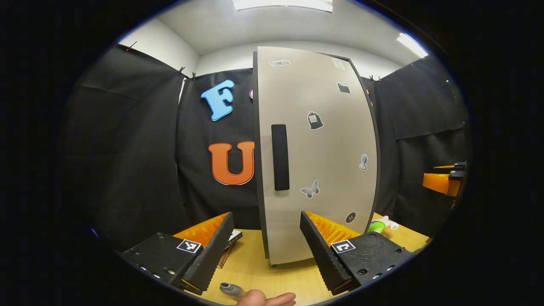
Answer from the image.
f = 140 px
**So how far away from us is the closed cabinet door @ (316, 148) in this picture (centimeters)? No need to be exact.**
32 cm

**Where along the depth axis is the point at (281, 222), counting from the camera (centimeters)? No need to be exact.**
32 cm

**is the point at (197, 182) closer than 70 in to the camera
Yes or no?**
Yes

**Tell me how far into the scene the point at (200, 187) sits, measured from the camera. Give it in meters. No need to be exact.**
0.76 m

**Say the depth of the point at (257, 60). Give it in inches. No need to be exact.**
13 in

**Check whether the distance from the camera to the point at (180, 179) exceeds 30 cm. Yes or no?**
Yes

